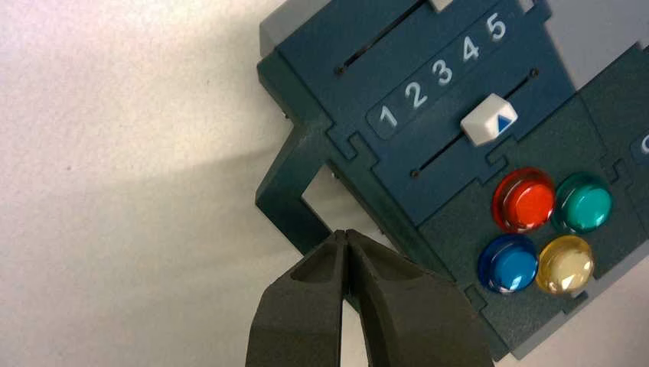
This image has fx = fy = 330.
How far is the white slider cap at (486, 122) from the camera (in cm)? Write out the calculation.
Physical size ≈ 2.1 cm
Opposite edges: (469, 138), (508, 102)
Size in pixels = sqrt((508 - 469)^2 + (138 - 102)^2) = 53 px
Distance = focal length * physical size / size in pixels = 330 * 2.1 / 53 = 13.1 cm
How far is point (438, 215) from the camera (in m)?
0.152
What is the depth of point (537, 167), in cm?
15.6
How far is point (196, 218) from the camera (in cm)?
22.3
